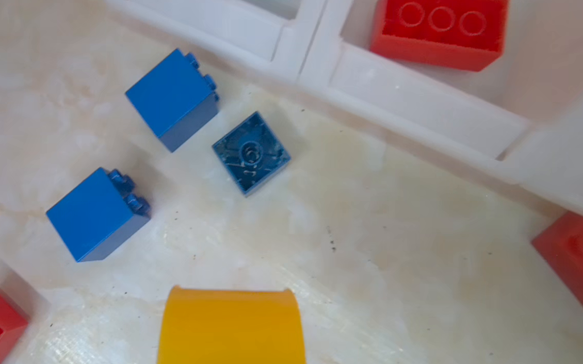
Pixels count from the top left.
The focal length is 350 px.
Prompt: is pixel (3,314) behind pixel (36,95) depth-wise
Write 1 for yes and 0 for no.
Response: 0

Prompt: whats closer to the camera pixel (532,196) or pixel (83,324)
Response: Pixel (83,324).

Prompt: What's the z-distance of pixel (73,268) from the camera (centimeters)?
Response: 19.0 centimetres.

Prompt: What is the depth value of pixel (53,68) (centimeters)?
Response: 20.9 centimetres.

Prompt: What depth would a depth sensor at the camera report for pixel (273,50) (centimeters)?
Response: 18.6 centimetres.

